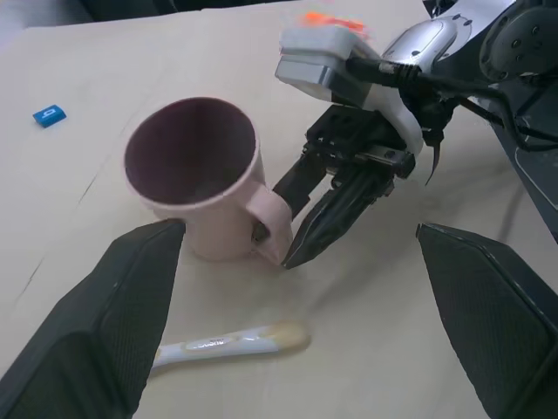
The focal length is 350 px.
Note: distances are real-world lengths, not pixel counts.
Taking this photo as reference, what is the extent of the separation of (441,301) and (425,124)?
6.21 inches

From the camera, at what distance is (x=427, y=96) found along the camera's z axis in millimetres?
208

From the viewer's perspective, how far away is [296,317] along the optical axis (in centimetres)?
23.7

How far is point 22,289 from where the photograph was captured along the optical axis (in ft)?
0.962

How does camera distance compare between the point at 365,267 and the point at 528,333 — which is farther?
the point at 365,267

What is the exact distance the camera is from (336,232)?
207 mm

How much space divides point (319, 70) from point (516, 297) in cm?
13.5

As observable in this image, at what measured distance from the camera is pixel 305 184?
0.236 m

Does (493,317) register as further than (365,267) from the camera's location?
No

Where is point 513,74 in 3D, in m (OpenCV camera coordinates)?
(0.154, -0.090, 0.223)

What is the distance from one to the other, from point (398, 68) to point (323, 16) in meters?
0.442

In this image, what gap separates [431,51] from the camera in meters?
0.214

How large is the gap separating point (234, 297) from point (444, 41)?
0.224 metres

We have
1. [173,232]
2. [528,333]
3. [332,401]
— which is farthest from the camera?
[332,401]

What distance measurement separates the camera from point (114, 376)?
62 millimetres

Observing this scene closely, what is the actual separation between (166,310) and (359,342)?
170 millimetres

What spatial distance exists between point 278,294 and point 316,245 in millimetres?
63

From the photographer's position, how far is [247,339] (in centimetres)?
23.1

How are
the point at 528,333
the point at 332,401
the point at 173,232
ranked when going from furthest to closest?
the point at 332,401, the point at 173,232, the point at 528,333

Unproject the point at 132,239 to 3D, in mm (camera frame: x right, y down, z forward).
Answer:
(-33, 7, 78)

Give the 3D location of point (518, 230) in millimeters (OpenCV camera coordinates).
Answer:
(185, 15, 263)

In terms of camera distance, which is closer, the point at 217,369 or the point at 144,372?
the point at 144,372

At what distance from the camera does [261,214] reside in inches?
8.35
